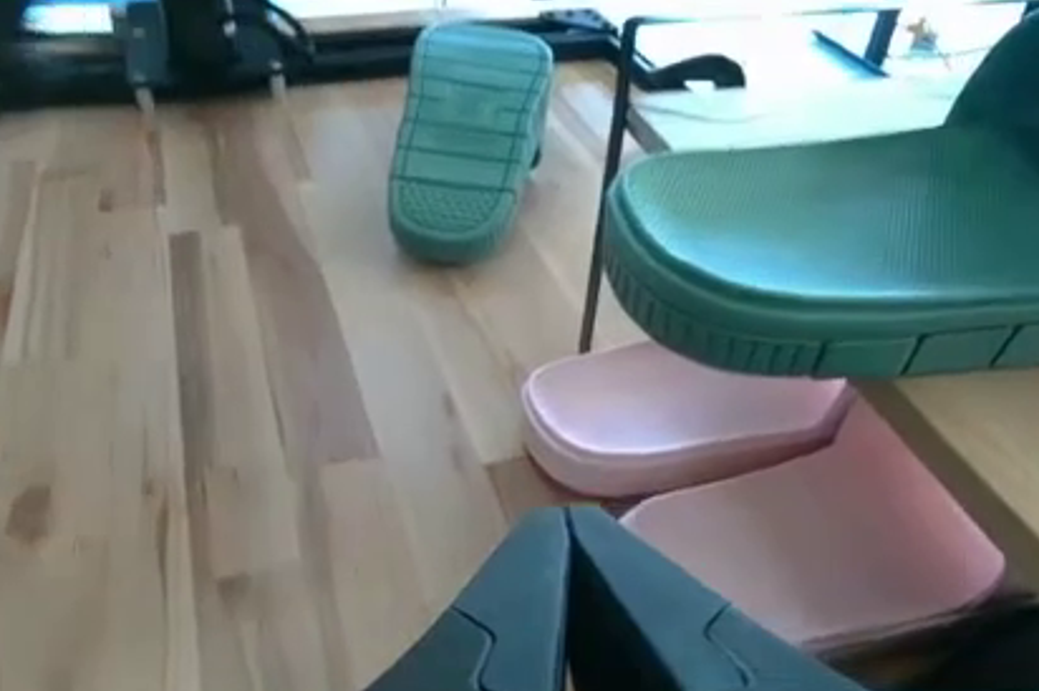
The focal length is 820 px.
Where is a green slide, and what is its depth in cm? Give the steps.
Location: (482, 66)
Endpoints: (398, 132), (535, 157)
Span in the image = sqrt((535 - 398)**2 + (157 - 132)**2) = 139 px
True span ~ 8.5 cm
Distance from the camera = focal length * true span / span in the image = 820 * 8.5 / 139 = 50.1 cm
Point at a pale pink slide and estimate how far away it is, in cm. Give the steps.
Location: (828, 538)
Endpoints: (779, 466), (862, 645)
Span in the image = sqrt((862 - 779)**2 + (645 - 466)**2) = 197 px
True span ~ 8.0 cm
Distance from the camera = focal length * true span / span in the image = 820 * 8.0 / 197 = 33.3 cm
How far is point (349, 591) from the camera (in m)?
0.328
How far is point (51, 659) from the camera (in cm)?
30.0
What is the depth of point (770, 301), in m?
0.192
